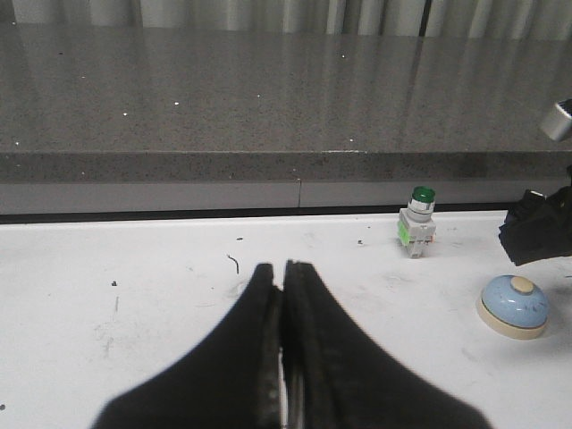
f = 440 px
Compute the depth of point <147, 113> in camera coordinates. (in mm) 597 millimeters
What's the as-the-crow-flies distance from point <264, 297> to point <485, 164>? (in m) 0.527 meters
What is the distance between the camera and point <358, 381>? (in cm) 6.7 centimeters
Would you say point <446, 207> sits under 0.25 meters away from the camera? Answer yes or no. No
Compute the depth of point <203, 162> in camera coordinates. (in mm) 513 millimeters
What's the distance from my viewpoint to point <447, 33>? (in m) 1.120 meters
